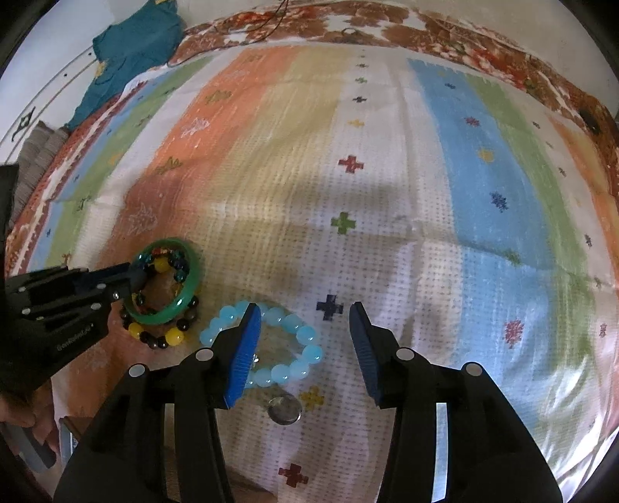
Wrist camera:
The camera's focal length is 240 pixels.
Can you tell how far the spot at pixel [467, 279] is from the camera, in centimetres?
13.6cm
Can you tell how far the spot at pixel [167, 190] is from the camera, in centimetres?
19.7cm
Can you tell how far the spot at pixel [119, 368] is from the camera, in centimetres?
13.1cm
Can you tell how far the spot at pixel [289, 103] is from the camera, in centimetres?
23.3cm
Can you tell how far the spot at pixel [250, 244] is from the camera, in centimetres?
16.3cm
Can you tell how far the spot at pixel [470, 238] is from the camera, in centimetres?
14.8cm
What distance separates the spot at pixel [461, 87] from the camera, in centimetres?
25.0cm
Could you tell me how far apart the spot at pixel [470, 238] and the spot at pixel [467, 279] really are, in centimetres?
3.4cm
